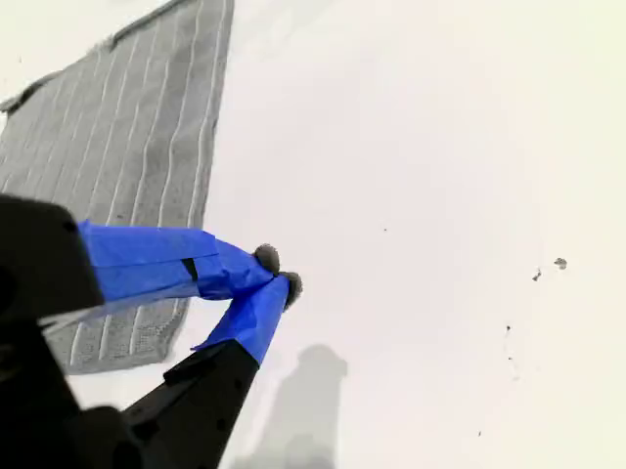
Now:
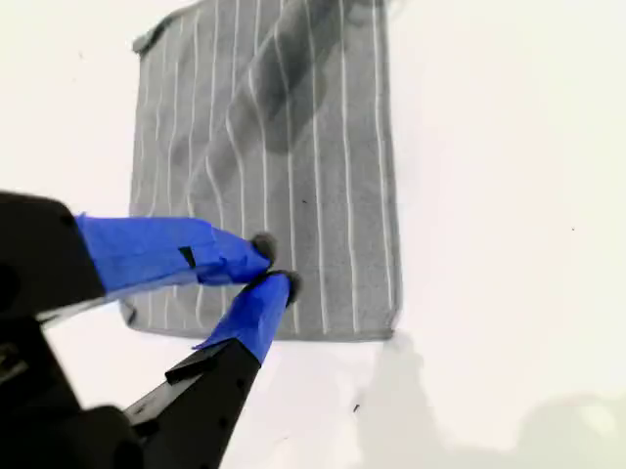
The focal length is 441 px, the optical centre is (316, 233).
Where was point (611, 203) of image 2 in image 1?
[424, 190]
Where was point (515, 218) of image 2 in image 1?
[338, 204]
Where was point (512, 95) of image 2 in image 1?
[358, 89]
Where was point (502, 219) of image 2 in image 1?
[326, 205]
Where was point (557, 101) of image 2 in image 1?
[394, 94]
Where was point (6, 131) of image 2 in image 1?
out of view
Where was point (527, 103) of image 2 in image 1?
[369, 96]
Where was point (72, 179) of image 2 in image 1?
out of view
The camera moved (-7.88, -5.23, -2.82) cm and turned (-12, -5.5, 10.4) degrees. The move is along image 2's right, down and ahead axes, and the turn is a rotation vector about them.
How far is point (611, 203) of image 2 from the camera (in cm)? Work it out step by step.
Match in image 1: (424, 190)
Lens distortion: small
Without the rotation = (424, 190) rotated by (12, 5.5, -10.4) degrees = (457, 66)
Parallax in x = 457 - 611 = -154 px
Pixels from centre = 457 - 316 = 141 px
Depth = (focal length * move right - pixels from centre * move ahead) / parallax = (441 * (-7.88) - 141 * (-2.82)) / (-154) = (-3475.08 - (-397.62)) / (-154) = -3077.46 / (-154) = 20.0 cm
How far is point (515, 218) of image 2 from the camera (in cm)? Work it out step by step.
Match in image 1: (338, 204)
Lens distortion: small
Without the rotation = (338, 204) rotated by (12, 5.5, -10.4) degrees = (368, 101)
Parallax in x = 368 - 515 = -147 px
Pixels from centre = 368 - 316 = 52 px
Depth = (focal length * move right - pixels from centre * move ahead) / parallax = (441 * (-7.88) - 52 * (-2.82)) / (-147) = (-3475.08 - (-146.64)) / (-147) = -3328.44 / (-147) = 22.6 cm
